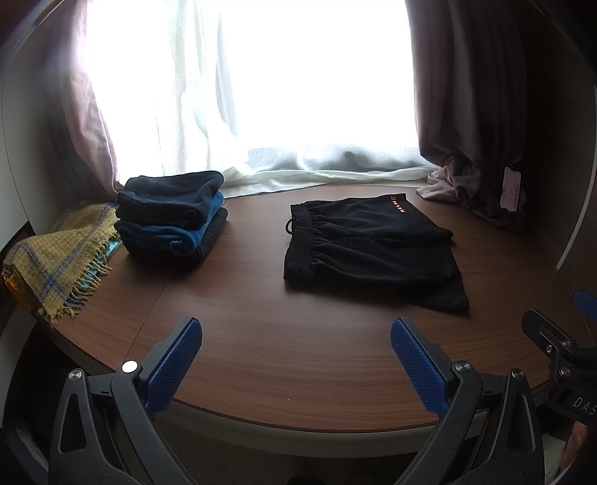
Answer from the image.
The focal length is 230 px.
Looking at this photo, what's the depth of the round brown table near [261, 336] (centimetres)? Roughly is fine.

30

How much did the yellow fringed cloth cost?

I can't tell its price from the photo.

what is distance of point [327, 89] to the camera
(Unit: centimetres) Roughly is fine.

54

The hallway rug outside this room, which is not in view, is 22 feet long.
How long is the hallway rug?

22 feet

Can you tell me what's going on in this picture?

Two robot gripper arms with blue pads face a brown wooden surface by a bright curtained window, with folded dark clothes, a pair of black shorts and a yellow fringed cloth on it.

